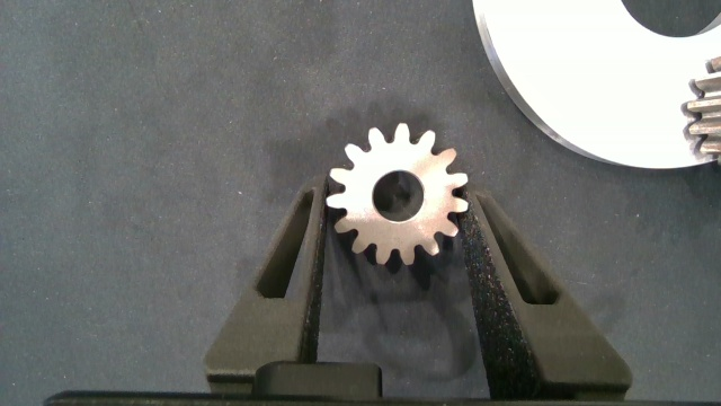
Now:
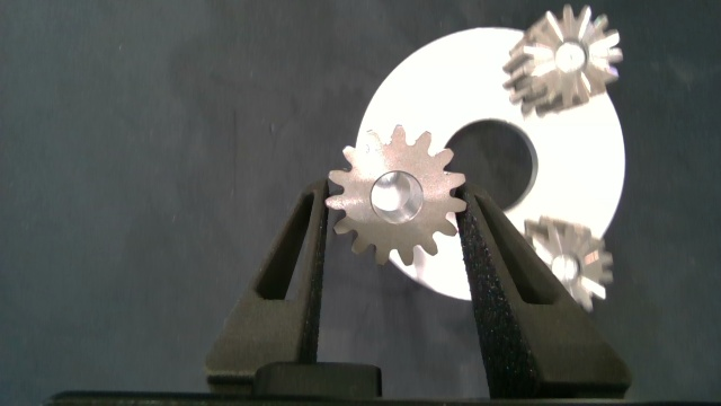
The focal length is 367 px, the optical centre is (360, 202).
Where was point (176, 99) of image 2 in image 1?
out of view
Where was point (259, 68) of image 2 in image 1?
out of view
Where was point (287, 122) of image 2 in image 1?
out of view
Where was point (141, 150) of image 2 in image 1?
out of view
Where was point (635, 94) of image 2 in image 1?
out of view
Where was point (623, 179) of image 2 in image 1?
out of view
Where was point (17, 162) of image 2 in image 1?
out of view
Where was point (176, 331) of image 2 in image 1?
[147, 206]
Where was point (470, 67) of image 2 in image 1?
out of view
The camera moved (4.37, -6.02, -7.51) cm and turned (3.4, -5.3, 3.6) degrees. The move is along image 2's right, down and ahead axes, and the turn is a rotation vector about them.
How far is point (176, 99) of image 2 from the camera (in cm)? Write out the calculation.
Match in image 1: out of view, so can't triangulate
Depth ≈ 19.6 cm
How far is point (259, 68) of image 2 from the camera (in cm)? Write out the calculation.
Match in image 1: out of view, so can't triangulate
Depth ≈ 19.4 cm
